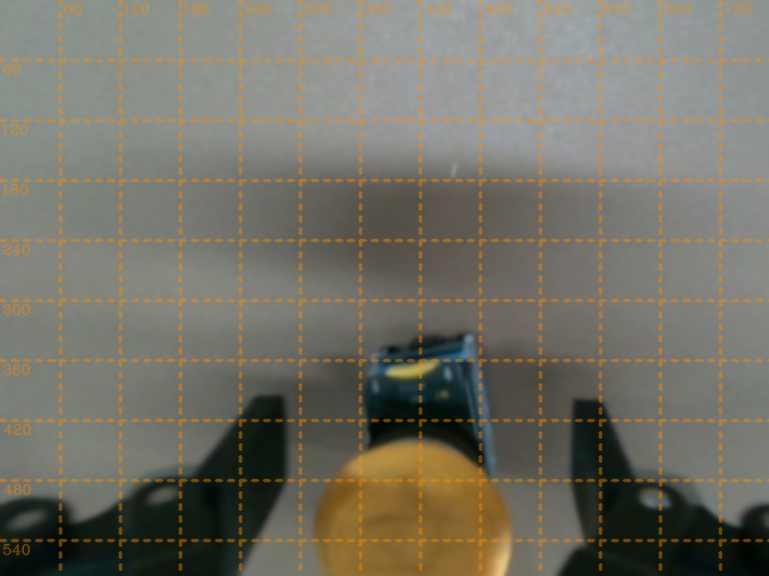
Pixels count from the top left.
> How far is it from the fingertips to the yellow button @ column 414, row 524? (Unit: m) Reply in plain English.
approx 0.043m
